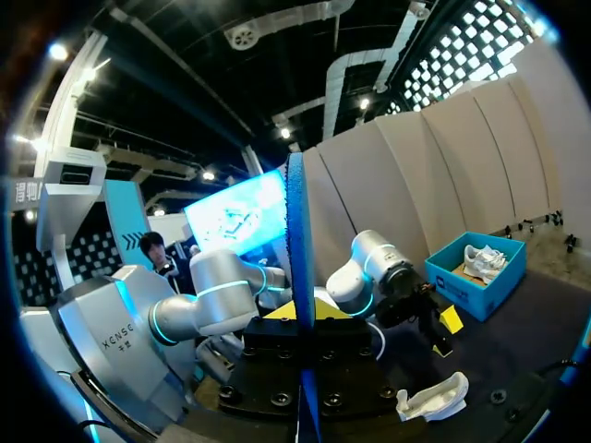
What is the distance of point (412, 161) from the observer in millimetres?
1722

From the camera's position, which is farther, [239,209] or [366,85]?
[366,85]

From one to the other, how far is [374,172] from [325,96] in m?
4.08

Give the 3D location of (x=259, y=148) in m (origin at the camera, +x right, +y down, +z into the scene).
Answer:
(-1.520, -2.457, 5.563)

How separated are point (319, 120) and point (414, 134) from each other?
4.32 m

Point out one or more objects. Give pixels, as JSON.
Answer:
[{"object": "shoe", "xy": [434, 399]}, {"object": "insole", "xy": [297, 305]}]

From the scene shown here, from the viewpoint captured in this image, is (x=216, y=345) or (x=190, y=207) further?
(x=190, y=207)

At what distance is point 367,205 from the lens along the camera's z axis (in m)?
1.89

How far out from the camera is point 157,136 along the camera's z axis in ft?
10.48

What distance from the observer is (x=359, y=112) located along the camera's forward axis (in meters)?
5.11

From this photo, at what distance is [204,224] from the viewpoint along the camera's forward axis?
1.63m

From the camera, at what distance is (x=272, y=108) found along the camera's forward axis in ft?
15.04

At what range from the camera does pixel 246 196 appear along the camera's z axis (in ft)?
5.88

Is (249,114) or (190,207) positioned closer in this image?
(190,207)

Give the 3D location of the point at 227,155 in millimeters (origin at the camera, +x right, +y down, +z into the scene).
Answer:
(-2566, -2263, 5471)

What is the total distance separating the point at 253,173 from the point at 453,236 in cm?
530.6

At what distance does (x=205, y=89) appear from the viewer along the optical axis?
2904mm

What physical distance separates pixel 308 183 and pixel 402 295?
1.81 metres
